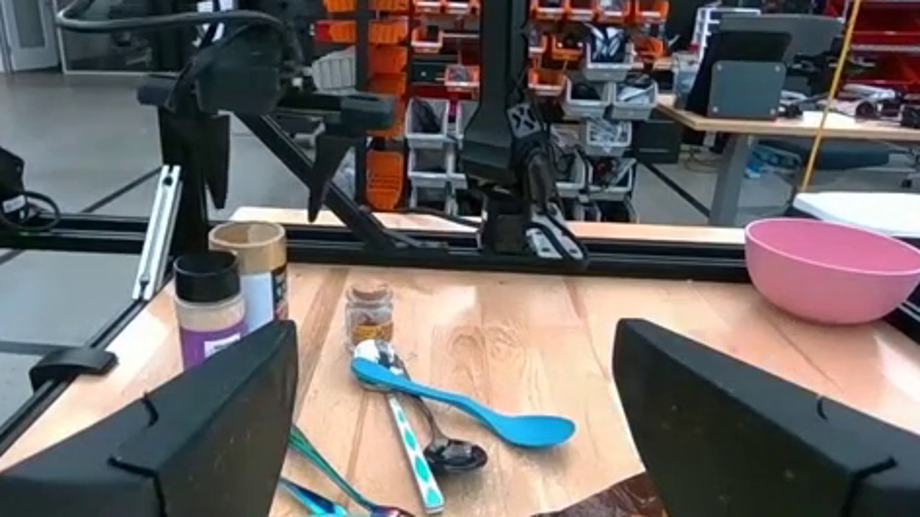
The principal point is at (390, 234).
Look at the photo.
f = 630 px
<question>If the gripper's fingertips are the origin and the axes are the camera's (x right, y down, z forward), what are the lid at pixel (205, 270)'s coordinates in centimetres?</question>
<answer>(-13.6, 0.5, 31.6)</answer>
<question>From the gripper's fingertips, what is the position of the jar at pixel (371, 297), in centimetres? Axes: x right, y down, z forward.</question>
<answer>(-2.8, 3.3, 41.5)</answer>
